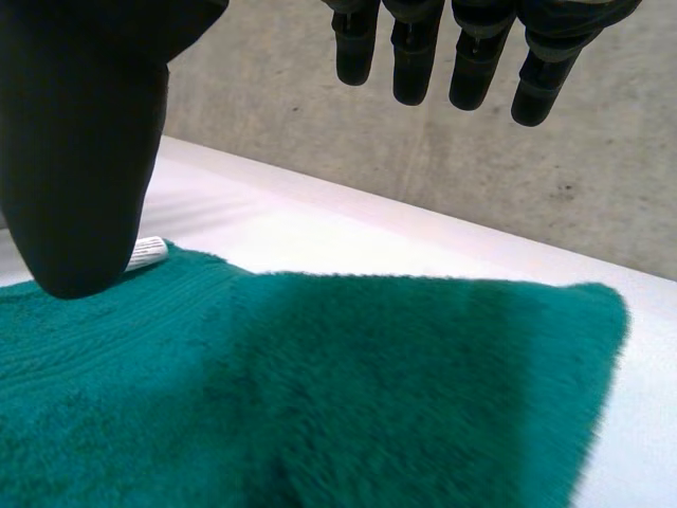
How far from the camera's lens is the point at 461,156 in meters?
0.573

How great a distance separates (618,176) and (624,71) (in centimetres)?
11.7

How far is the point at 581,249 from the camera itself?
52.8 cm

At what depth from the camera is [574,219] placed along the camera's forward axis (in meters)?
0.524

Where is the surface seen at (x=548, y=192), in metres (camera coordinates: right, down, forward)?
(0.274, -0.075, 0.532)

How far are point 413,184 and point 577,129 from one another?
21.7 centimetres

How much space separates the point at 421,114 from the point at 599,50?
217 millimetres

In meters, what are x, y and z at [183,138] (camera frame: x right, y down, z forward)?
(-0.294, -0.219, 0.809)

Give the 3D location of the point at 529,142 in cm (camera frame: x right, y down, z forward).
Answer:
(24.8, -13.8, 52.9)

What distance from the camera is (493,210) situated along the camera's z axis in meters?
0.570

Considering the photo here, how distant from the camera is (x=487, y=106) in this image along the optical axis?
0.542 metres

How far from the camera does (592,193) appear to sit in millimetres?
508

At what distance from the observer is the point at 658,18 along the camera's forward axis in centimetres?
44.3

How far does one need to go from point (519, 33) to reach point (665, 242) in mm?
304

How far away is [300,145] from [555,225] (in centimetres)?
40.0

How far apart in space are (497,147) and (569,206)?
4.63 inches

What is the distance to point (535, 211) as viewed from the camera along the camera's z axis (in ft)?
1.786

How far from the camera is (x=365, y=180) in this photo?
64.9cm
